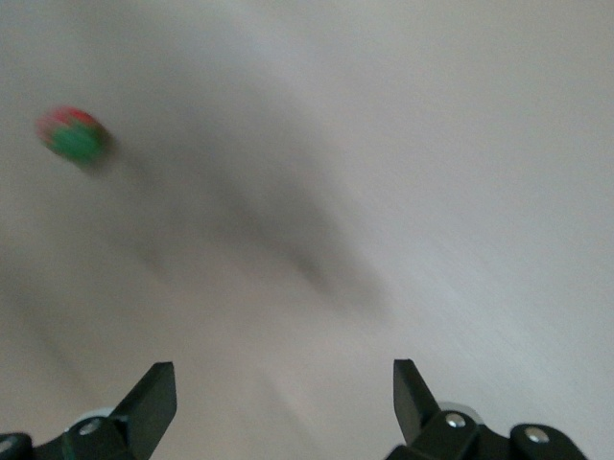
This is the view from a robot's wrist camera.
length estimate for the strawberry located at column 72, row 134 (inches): 1.9
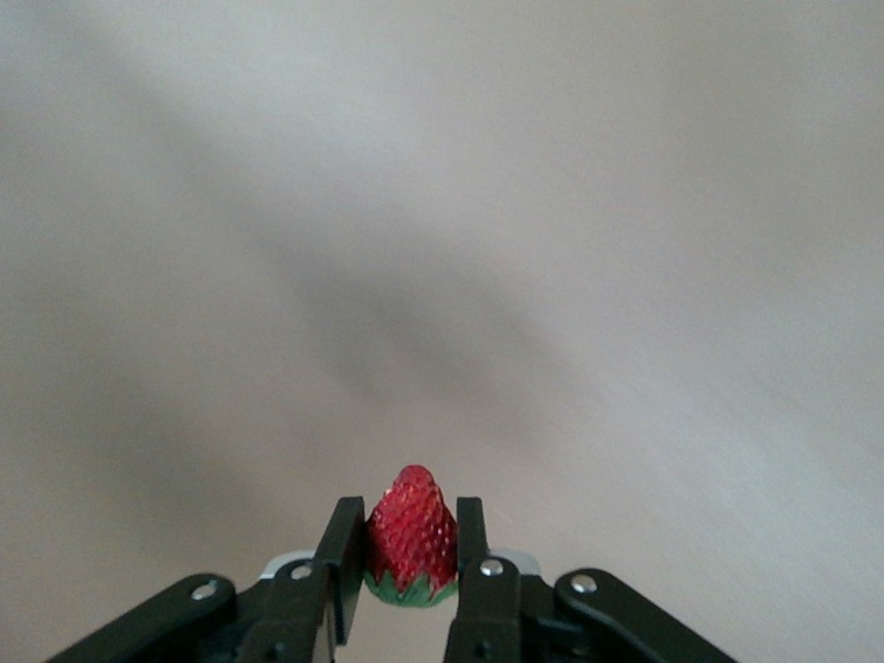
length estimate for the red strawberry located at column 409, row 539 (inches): 1.5
